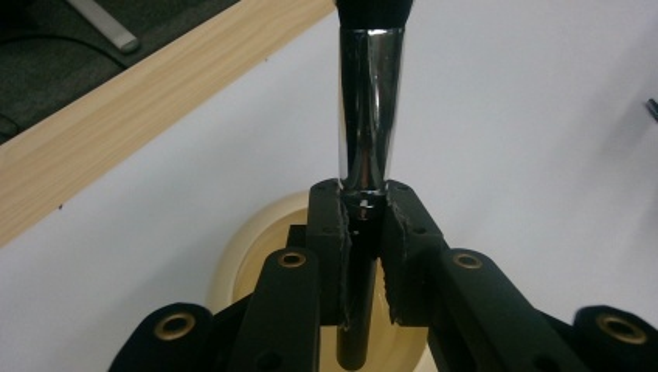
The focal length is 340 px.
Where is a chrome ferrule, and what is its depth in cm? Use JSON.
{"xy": [371, 47], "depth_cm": 7.7}
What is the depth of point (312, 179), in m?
0.26
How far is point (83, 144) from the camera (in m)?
0.28
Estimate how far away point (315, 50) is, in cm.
31.7
